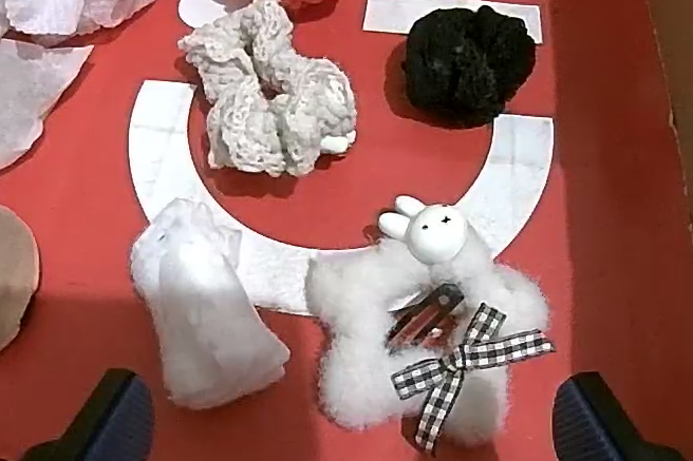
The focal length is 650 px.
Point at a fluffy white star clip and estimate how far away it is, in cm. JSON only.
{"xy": [418, 329], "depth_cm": 15.9}
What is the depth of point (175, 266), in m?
0.162
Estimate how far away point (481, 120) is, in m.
0.201
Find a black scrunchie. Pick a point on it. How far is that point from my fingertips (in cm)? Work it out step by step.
Where the fingertips would meet: at (353, 389), depth ≈ 12.9 cm
Black scrunchie: at (453, 63), depth ≈ 18.8 cm
Ahead = object depth − fingertip depth = 18.8 − 12.9 = 5.9 cm
Right of the fingertips ≈ 3.0 cm
Down from the fingertips ≈ -8.0 cm
Total distance = √(ahead² + right² + down²) = √(5.9² + 3.0² + (-8.0)²) = 10.4 cm
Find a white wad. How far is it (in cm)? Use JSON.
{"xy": [207, 318], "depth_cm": 15.5}
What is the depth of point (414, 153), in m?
0.201
